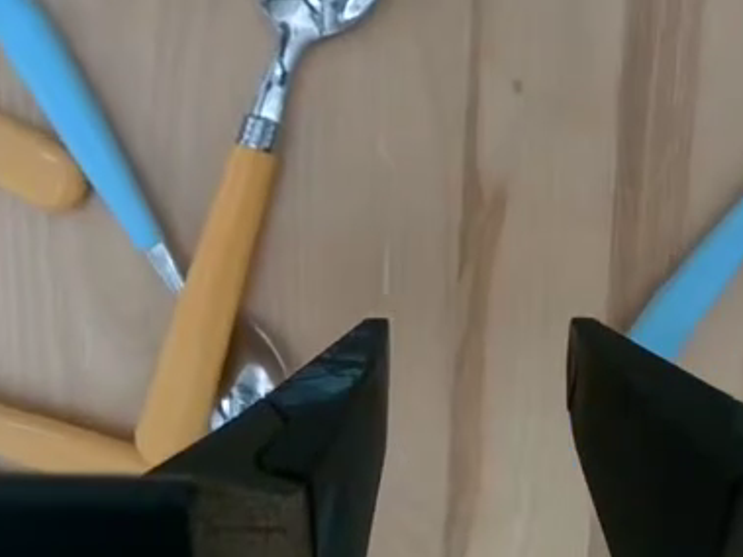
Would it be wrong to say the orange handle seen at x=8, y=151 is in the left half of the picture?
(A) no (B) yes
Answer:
A
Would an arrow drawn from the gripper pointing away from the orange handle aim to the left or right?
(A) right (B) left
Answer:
A
